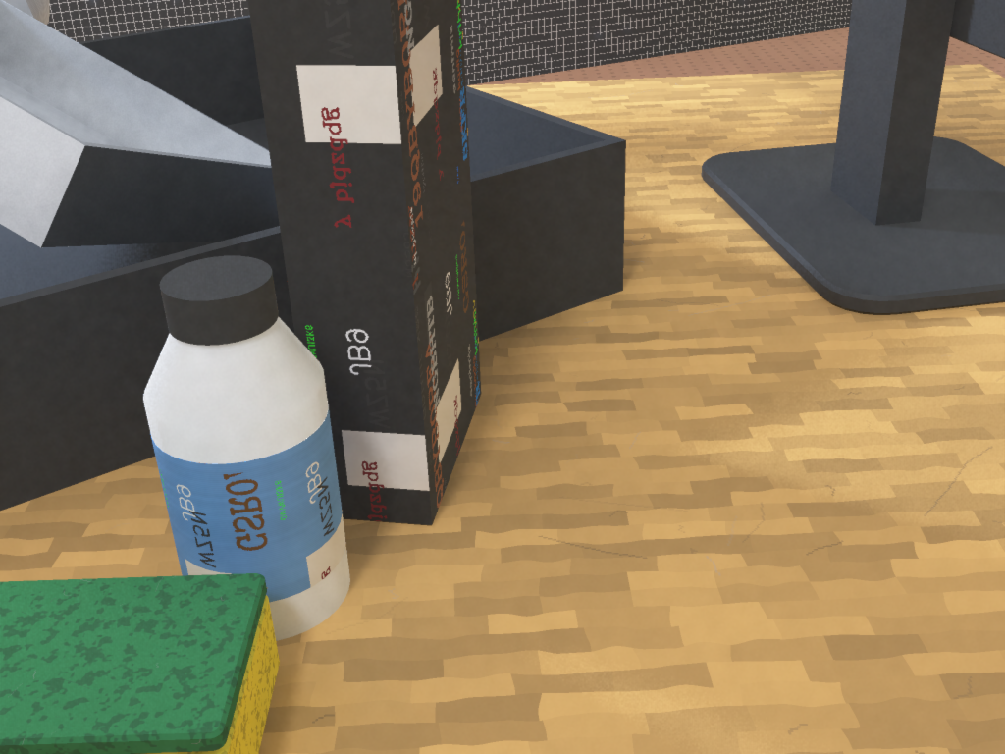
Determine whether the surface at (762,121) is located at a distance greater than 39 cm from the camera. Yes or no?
yes
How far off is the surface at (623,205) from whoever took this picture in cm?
51.9 cm
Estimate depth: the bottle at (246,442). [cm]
29.8 cm
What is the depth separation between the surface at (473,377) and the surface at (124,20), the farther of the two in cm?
270.5 cm
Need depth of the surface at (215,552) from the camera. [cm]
31.6 cm
